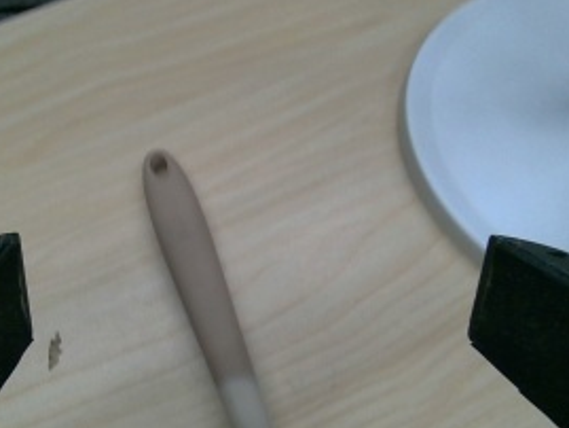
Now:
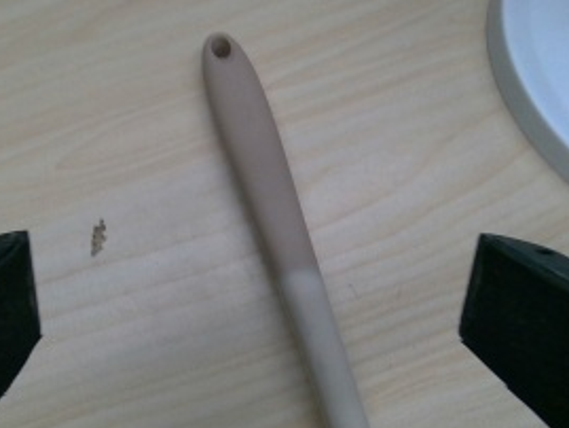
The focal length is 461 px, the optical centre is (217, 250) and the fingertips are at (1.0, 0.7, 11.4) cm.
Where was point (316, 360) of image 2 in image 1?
out of view
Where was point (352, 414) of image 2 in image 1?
out of view
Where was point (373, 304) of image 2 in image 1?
[310, 397]
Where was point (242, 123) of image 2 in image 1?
[178, 237]
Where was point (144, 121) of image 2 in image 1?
[93, 235]
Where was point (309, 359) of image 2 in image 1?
out of view
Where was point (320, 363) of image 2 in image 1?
out of view
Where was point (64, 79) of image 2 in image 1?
[19, 198]
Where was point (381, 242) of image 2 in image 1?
[314, 337]
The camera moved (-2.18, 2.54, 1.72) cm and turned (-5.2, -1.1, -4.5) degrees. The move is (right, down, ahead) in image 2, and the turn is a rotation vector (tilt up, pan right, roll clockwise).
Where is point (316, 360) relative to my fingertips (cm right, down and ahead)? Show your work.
Same point in image 1: out of view, so can't triangulate
Estimated depth ≈ 15.1 cm
Right of the camera = (x - centre x) · depth / focal length = (316 - 217) · 15.1 / 461 = 3.2 cm
Down from the camera = (y - centre y) · depth / focal length = (360 - 250) · 15.1 / 461 = 3.6 cm
Offset = (right, down, depth) - fingertips = (3.2, 3.6, 15.1) - (1.0, 0.7, 11.4) = (2.2, 2.9, 3.7) cm
Between the fingers? no
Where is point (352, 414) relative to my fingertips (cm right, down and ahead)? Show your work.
Same point in image 1: out of view, so can't triangulate
Estimated depth ≈ 14.5 cm
Right of the camera = (x - centre x) · depth / focal length = (352 - 217) · 14.5 / 461 = 4.2 cm
Down from the camera = (y - centre y) · depth / focal length = (414 - 250) · 14.5 / 461 = 5.2 cm
Offset = (right, down, depth) - fingertips = (4.2, 5.2, 14.5) - (1.0, 0.7, 11.4) = (3.2, 4.5, 3.1) cm
Between the fingers? no
